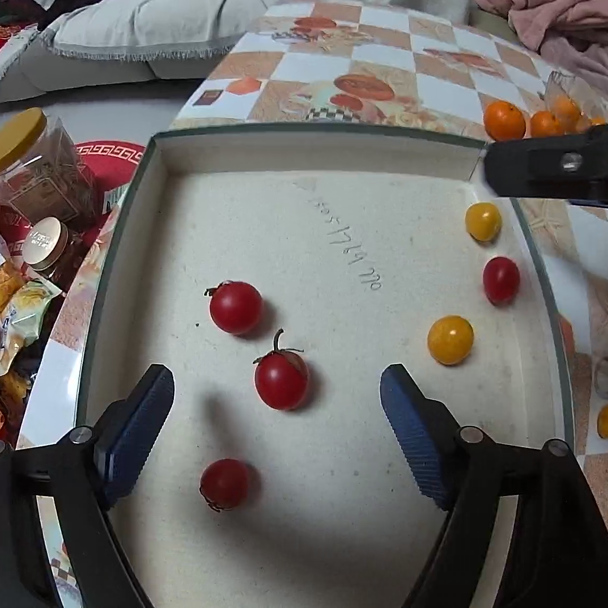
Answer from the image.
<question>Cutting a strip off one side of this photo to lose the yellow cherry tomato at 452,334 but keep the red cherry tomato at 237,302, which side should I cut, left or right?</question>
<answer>right</answer>
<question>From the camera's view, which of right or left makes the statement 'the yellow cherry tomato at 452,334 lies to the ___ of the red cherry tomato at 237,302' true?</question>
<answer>right</answer>
